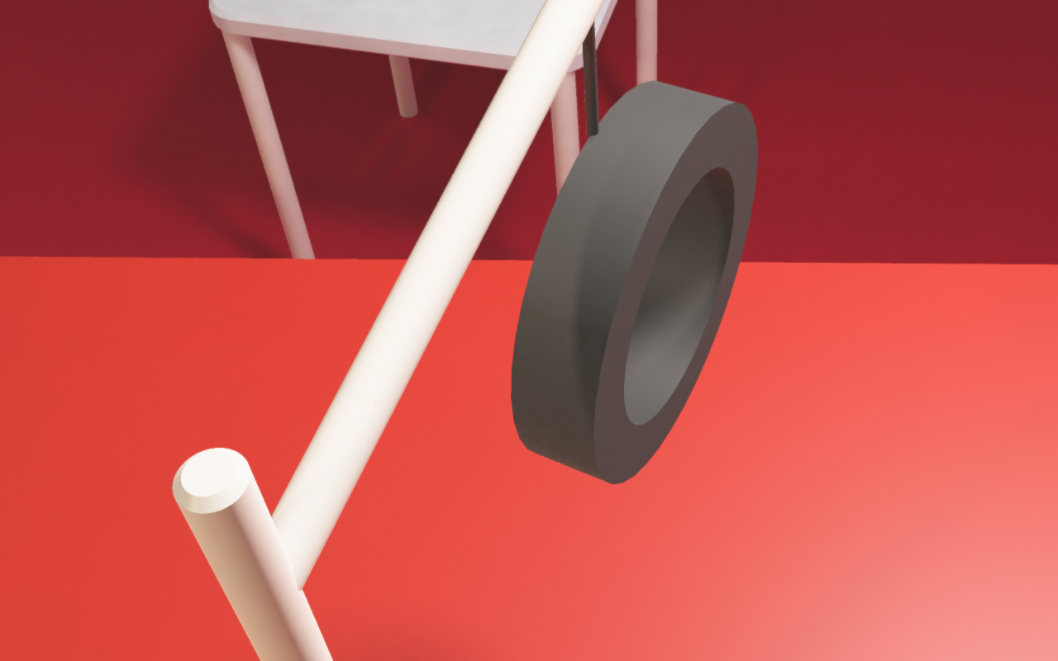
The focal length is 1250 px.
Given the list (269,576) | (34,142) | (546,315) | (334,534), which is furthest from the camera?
(34,142)

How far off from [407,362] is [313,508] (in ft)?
0.113

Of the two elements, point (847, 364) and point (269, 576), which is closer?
point (269, 576)

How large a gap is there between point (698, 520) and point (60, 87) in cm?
177.4

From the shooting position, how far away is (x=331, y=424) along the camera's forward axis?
24.4 centimetres

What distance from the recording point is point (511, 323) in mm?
656

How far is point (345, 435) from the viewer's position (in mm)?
243

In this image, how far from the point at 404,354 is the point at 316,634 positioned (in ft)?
0.195

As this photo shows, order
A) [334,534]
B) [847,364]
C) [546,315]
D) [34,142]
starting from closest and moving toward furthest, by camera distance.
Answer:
[546,315], [334,534], [847,364], [34,142]

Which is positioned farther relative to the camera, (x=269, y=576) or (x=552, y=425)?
(x=552, y=425)

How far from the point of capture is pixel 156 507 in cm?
59.7

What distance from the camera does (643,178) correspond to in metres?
0.304

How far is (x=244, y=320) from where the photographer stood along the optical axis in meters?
0.672

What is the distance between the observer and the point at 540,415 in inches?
12.70

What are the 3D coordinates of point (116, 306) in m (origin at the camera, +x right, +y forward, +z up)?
(-0.227, 0.685, 0.013)

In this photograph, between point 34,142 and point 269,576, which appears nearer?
point 269,576

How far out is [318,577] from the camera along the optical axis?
1.855ft

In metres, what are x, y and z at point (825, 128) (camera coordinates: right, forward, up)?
(0.439, 1.848, 0.299)

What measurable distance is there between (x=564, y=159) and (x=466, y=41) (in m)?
0.173

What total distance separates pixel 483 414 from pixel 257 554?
0.400m

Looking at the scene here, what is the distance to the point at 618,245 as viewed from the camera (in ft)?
0.984

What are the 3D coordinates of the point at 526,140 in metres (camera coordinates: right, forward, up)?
(0.000, 0.266, 0.041)

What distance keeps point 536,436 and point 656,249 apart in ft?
0.197
